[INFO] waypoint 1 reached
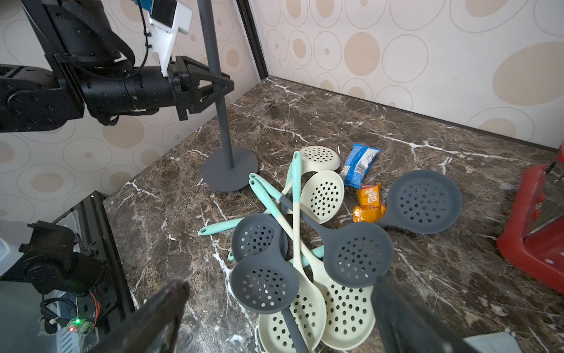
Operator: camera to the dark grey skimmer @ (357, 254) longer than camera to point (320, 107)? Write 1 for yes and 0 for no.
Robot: 0
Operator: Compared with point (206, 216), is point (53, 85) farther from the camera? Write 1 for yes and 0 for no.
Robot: 0
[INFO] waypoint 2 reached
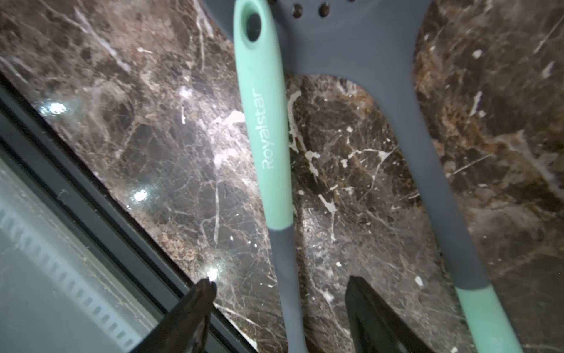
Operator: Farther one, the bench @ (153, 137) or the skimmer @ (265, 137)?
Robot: The bench.
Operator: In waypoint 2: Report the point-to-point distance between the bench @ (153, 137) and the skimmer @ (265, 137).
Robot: 93 millimetres.
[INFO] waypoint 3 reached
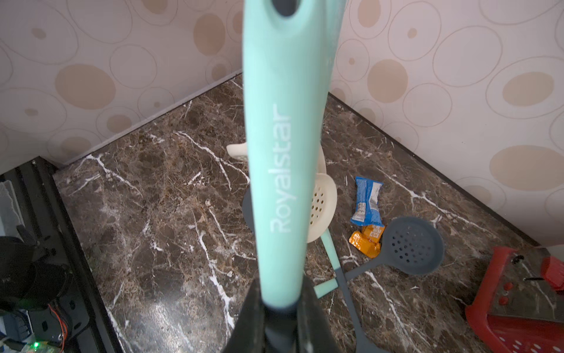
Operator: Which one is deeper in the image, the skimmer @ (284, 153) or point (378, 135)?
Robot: Point (378, 135).
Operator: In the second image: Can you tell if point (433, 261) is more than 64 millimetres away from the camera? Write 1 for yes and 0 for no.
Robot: 1
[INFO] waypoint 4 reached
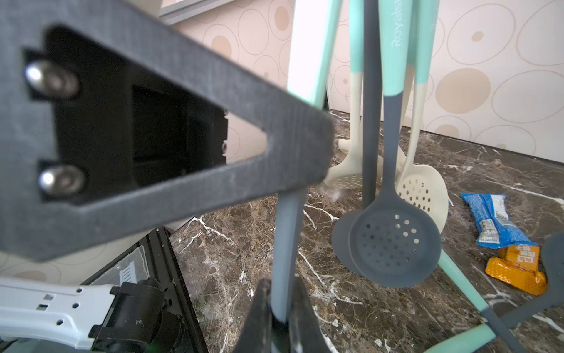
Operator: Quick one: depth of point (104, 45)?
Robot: 41 millimetres.
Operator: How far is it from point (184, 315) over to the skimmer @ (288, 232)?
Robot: 454 millimetres.
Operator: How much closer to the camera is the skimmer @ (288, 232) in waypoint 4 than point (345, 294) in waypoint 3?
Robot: 288 millimetres.
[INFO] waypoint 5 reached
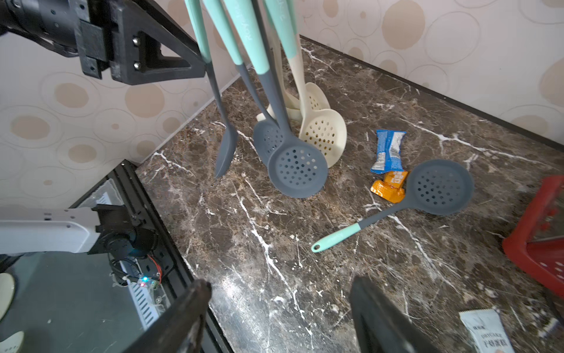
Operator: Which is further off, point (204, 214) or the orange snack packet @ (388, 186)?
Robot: Point (204, 214).
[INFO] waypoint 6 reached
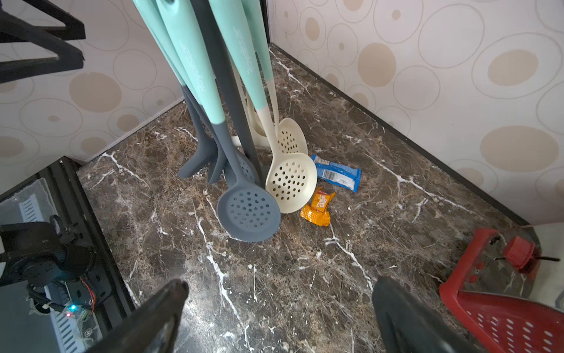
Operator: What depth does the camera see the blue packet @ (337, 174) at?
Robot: 473 millimetres.
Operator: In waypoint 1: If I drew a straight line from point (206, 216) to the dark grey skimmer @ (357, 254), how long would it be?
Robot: 334 millimetres.
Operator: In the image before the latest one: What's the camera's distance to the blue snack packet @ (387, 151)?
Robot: 437 millimetres.
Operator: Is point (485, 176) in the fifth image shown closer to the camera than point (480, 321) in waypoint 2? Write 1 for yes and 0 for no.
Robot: 0
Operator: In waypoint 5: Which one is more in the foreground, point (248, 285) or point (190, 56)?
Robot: Point (190, 56).
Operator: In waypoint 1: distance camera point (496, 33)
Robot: 351 millimetres.
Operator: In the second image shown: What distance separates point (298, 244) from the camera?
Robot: 136 millimetres.
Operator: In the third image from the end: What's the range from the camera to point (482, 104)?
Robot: 467 millimetres.
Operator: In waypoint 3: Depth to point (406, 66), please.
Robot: 468 millimetres.
